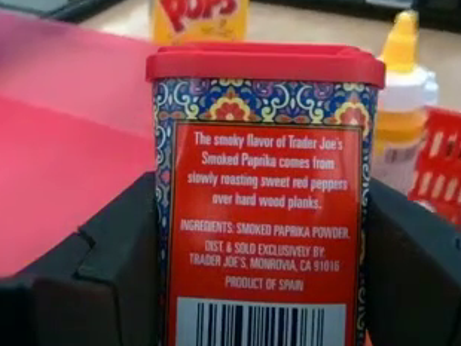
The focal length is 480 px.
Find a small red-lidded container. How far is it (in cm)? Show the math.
Position in the image: (262, 106)
Edges: (156, 204), (363, 204)
Apparent span = 363 - 156 = 207 px
Physical span ≈ 3.7 cm
Depth = focal length · physical span / apparent span = 480 · 3.7 / 207 = 8.6 cm
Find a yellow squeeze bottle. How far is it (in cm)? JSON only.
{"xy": [402, 100], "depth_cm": 20.6}
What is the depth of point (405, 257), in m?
0.08
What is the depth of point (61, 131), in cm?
33.0
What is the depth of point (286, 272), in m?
0.09
